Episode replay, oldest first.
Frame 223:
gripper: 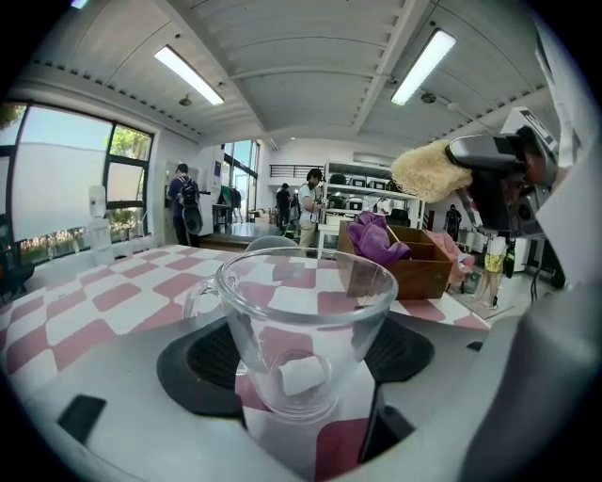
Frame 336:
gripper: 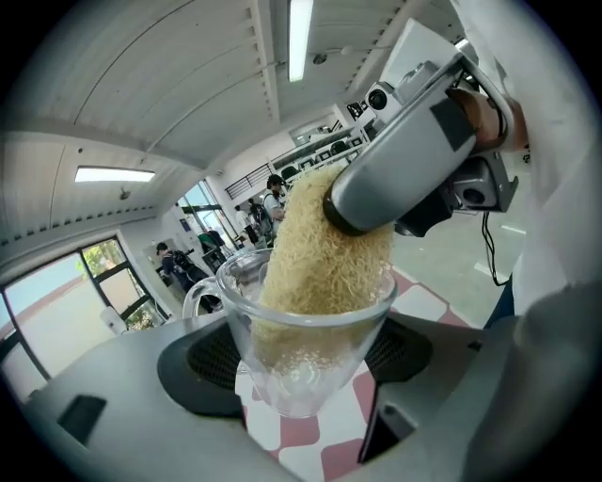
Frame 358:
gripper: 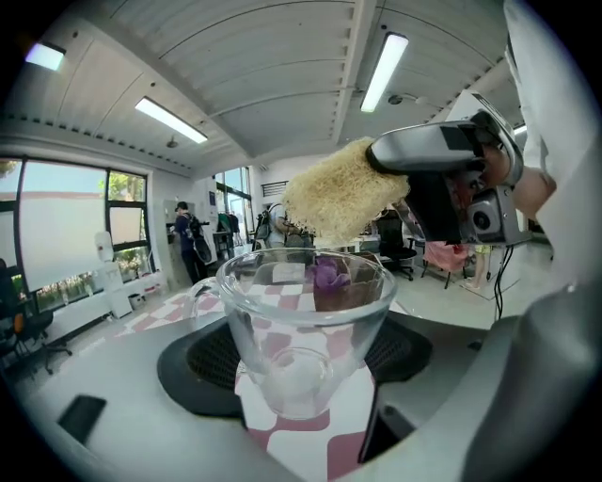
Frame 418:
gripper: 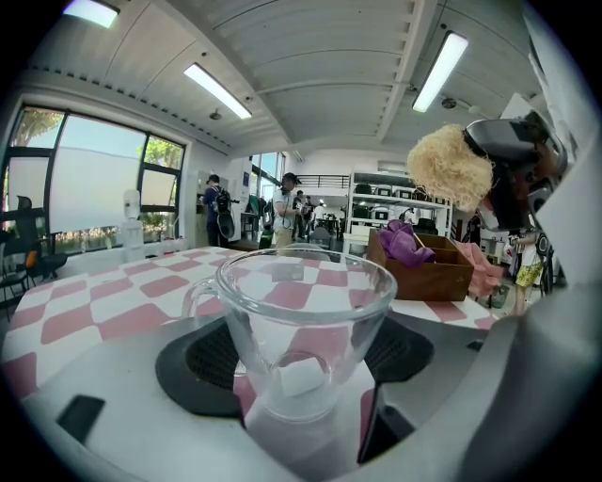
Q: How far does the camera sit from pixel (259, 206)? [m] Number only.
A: 4.99
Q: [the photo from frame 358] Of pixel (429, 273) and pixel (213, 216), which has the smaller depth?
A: pixel (429, 273)
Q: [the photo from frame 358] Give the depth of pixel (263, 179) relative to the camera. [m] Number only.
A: 6.39
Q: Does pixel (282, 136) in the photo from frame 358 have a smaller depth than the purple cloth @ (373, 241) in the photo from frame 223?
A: nope
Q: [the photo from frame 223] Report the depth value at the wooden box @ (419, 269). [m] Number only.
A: 0.19
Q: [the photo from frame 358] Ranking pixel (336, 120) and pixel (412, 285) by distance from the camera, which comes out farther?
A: pixel (336, 120)
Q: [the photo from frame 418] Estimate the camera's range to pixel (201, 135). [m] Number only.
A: 2.39
